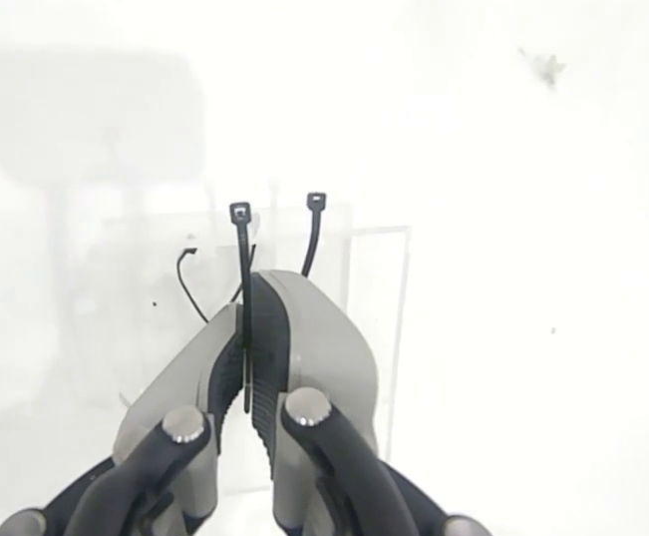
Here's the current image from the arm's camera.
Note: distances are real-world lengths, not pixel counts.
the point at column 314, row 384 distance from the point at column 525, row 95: 14.0 cm
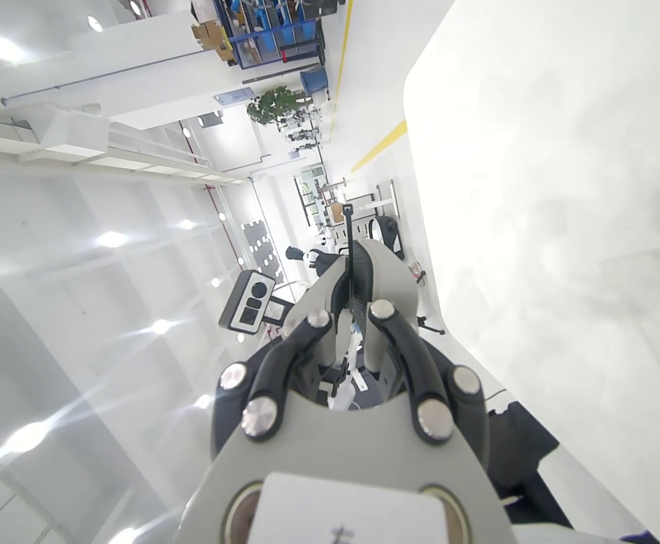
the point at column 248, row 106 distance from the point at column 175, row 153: 229.2 cm
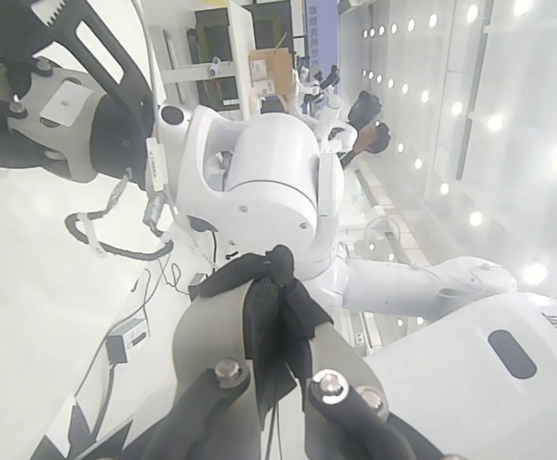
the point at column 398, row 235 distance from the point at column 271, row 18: 403.8 cm
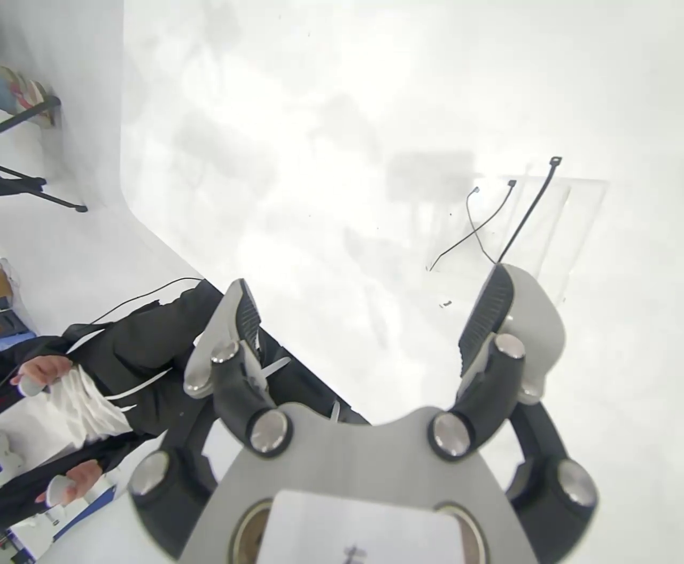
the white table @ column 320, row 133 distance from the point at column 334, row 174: 3.9 cm
